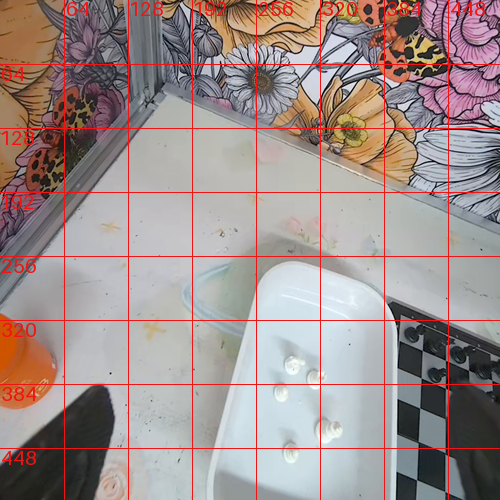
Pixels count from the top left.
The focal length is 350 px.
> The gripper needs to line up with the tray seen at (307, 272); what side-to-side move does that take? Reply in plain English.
3.1 cm to the right or so.
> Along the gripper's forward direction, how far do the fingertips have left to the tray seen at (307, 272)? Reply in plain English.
It's 27.0 cm.
